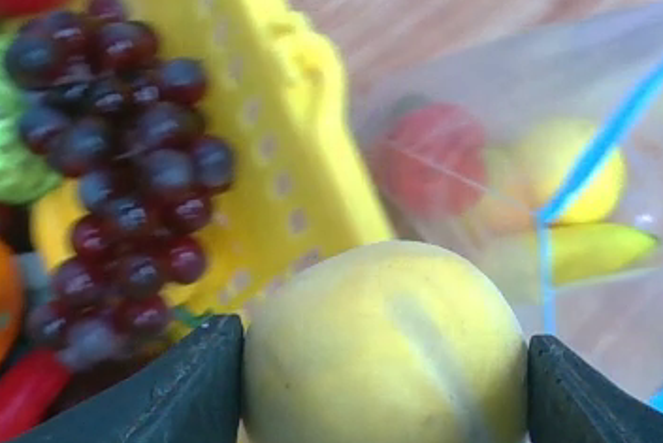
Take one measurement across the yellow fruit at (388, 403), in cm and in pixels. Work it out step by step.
Actual size ≈ 5.2 cm
Edge pixels: (243, 403), (526, 403)
Apparent size = 526 - 243 = 283 px
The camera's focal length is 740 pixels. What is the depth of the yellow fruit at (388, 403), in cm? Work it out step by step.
Distance from the camera = focal length * actual size / apparent size = 740 * 5.2 / 283 = 13.6 cm
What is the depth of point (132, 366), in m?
0.308
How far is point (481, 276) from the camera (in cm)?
14.6
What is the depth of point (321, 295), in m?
0.134
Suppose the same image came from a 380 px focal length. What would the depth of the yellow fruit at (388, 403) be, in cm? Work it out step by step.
Distance from the camera = focal length * actual size / apparent size = 380 * 5.2 / 283 = 7.0 cm
